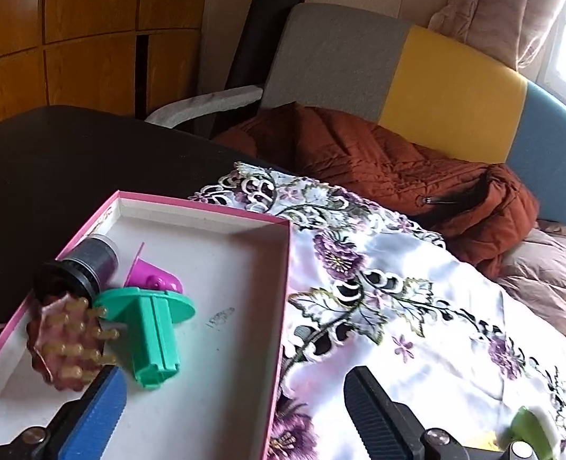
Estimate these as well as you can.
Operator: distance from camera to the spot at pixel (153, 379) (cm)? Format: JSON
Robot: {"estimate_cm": 17.9}
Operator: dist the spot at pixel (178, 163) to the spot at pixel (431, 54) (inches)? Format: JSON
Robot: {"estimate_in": 30.6}
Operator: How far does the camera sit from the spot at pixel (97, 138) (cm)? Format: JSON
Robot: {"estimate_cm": 49.5}
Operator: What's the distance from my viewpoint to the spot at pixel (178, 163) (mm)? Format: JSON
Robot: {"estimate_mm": 449}
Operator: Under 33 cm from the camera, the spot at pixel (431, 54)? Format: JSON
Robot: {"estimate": false}
